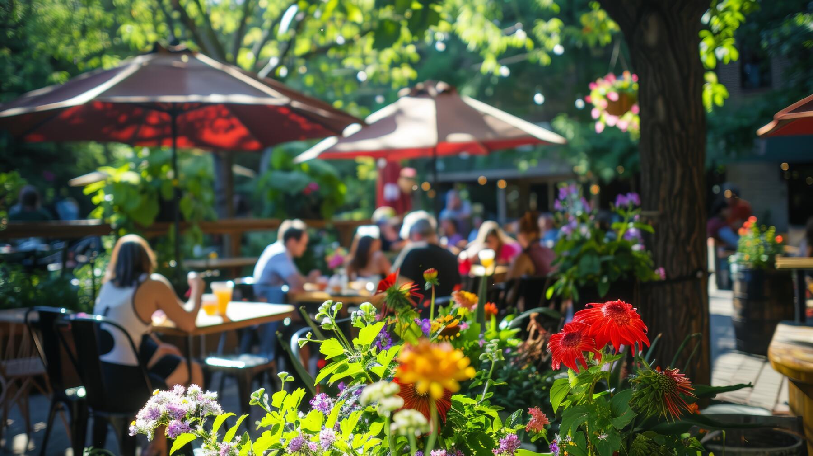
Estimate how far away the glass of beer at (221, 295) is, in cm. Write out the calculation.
Endpoints: (222, 281), (222, 315)
Actual span ≈ 21.3 cm
Span in the image = 315 - 281 = 34 px
Focal length ≈ 680 px
Distance = focal length * actual span / span in the image = 680 * 21.3 / 34 = 426.0 cm
